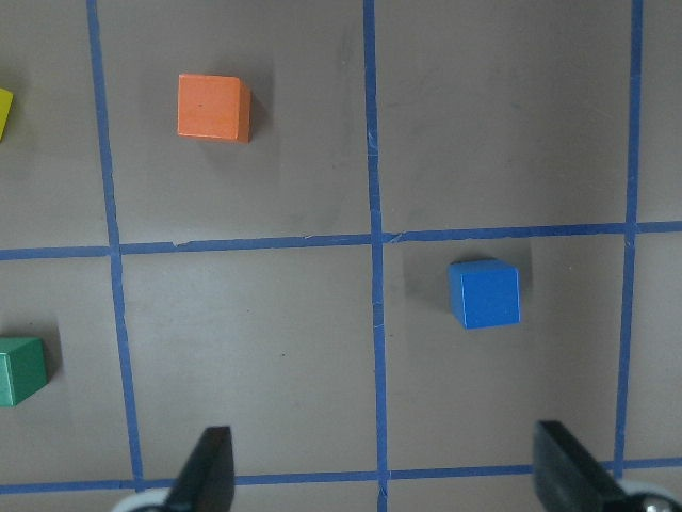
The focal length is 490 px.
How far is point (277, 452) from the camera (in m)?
0.492
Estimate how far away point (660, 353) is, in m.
0.478
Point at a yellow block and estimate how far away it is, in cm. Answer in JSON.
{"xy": [5, 96], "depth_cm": 43.2}
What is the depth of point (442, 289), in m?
0.469
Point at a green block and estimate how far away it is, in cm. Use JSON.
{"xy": [22, 360], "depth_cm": 44.6}
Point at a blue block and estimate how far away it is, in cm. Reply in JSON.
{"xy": [484, 287], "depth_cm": 41.6}
